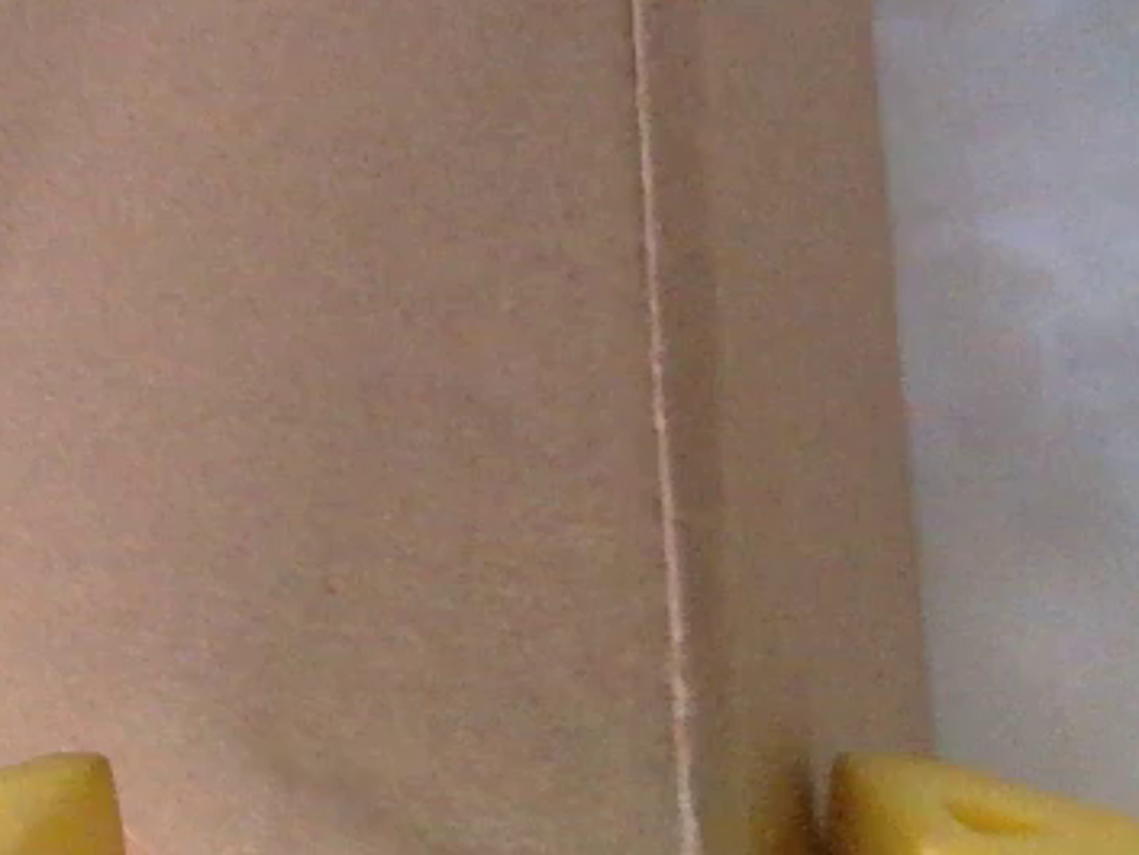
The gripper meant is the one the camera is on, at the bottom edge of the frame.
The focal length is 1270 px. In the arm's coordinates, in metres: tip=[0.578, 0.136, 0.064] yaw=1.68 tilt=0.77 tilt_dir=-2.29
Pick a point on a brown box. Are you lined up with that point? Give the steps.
Brown box: pixel (233, 301)
Spot straight below the gripper: (467, 819)
Gap right in the picture ≈ -0.019 m
Gap up in the picture ≈ 0.039 m
Picture right, in the arm's axes = (cos(yaw), sin(yaw)) = (cos(1.68), sin(1.68)) = (-0.109, 0.994)
Picture up, in the arm's axes = (-sin(yaw), cos(yaw)) = (-0.994, -0.109)
Move = gap right × picture right + gap up × picture up = -0.019 × (-0.109, 0.994) + 0.039 × (-0.994, -0.109) = (-0.037, -0.023) m
Target = tip + move = (0.578, 0.136) + (-0.037, -0.023) = (0.541, 0.113) m
Length of the move = √((-0.037)² + (-0.023)²) = 0.044 m
Lined up (within 0.02 m)? 0.044 ≥ 0.02, so no
